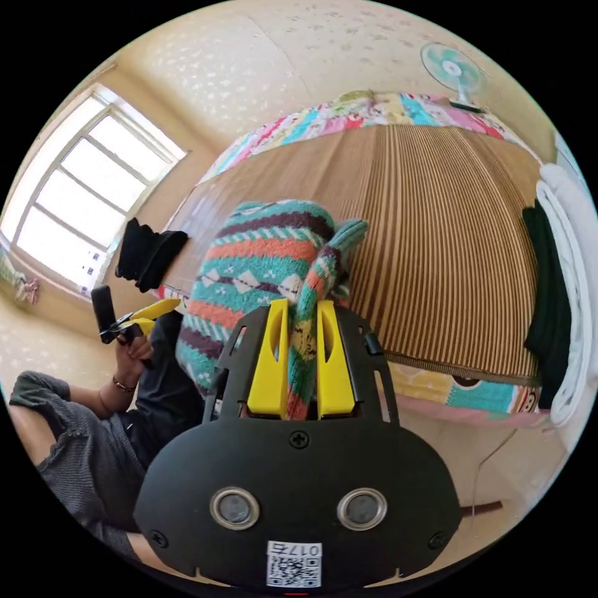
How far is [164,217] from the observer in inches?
47.54

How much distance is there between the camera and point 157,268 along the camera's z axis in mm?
580

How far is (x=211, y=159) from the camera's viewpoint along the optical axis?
1.333 m

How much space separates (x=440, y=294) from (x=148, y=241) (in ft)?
3.649

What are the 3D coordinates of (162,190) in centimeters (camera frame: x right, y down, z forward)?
(-127.9, -106.9, 111.0)

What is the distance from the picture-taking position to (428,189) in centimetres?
23.3

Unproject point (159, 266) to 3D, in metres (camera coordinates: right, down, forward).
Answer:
(-0.588, -0.158, 0.583)

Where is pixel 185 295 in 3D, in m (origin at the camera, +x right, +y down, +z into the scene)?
(-0.352, -0.027, 0.469)

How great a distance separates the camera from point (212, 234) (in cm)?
52.2

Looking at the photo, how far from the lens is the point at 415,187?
0.810 ft

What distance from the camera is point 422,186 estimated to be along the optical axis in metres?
0.240

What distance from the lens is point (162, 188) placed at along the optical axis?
1.098 metres

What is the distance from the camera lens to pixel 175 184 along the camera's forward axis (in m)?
1.178
